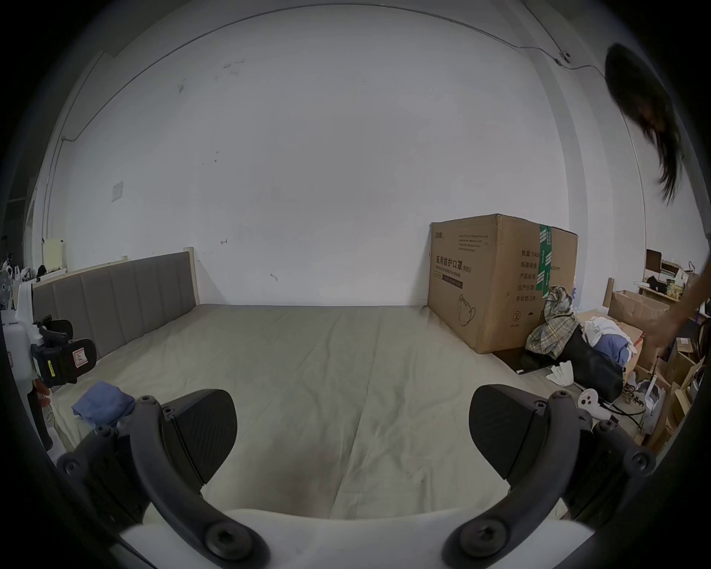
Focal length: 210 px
[request] Do you think the point at (245, 308) or the point at (496, 297) is closer to the camera?
[reply] the point at (496, 297)
[request] How far is the point at (523, 190) to the point at (538, 258), in centimeters?
[reply] approximately 93.5 centimeters
[request] Compute the depth of the point at (523, 190) in camera coordinates. Use centimeters.
[reply] approximately 109.5 centimeters
[request] Can you tell how far the point at (538, 258) is from the camera, in centimeters?
[reply] approximately 58.4 centimeters
